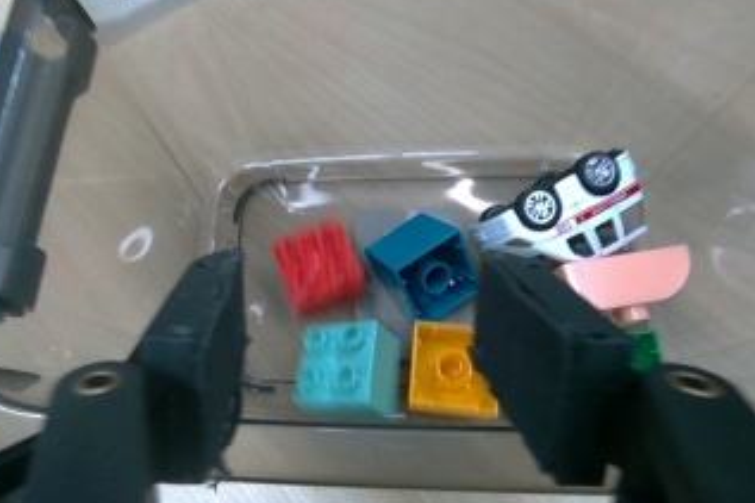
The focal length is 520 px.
I'm about to grab the red brick located at 320,263. How wide is it in cm? -> 3.3
Next, the distance between the red brick located at 320,263 and the yellow brick located at 448,368. Answer in cm. -> 6.5
Let me know the depth of the blue brick located at 422,263. Answer in cm. -> 20.9
Could you tell me how far apart the upturned white toy car located at 575,203 and the blue brick located at 422,263 really are in cm? -> 6.1
depth from camera for the red brick located at 320,263
Answer in cm. -> 21.5
